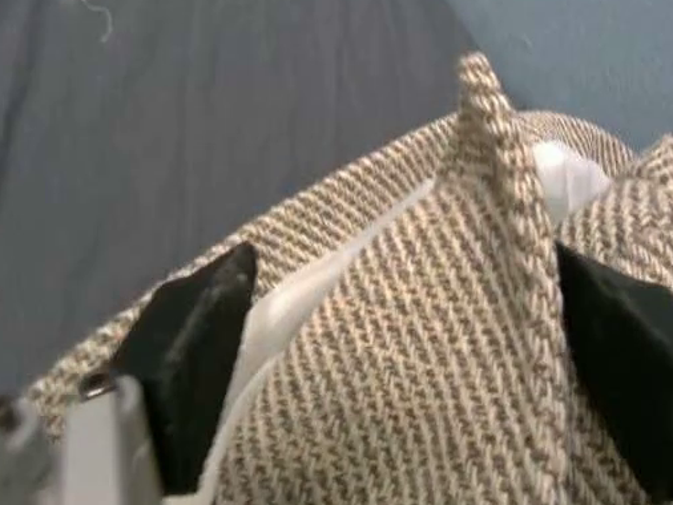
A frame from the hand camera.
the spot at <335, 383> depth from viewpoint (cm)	13
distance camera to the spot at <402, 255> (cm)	14
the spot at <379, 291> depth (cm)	13
